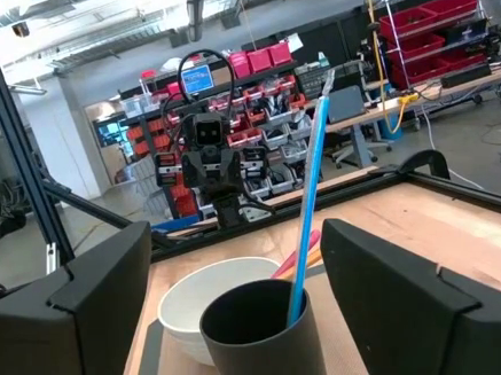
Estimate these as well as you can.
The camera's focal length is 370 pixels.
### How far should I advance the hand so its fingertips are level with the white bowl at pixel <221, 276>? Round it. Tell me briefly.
That'd be 30 cm.

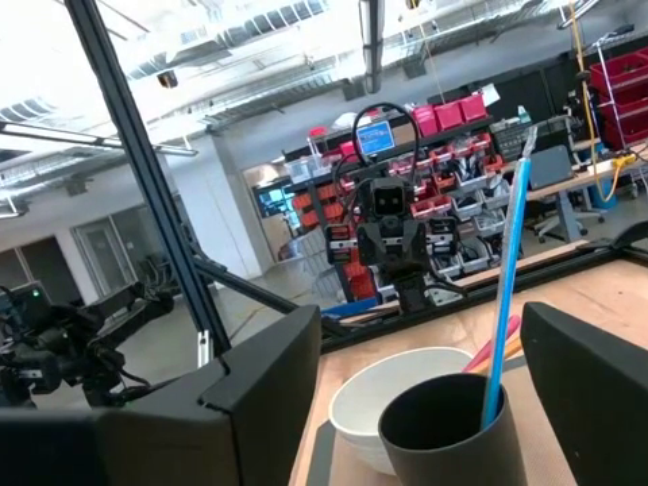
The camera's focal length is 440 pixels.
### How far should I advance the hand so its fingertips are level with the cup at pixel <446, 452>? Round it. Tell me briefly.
That'd be 7 cm.

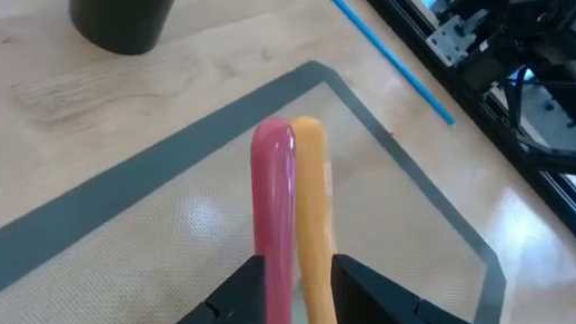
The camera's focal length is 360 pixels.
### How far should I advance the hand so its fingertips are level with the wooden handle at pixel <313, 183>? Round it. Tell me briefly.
That'd be 3 cm.

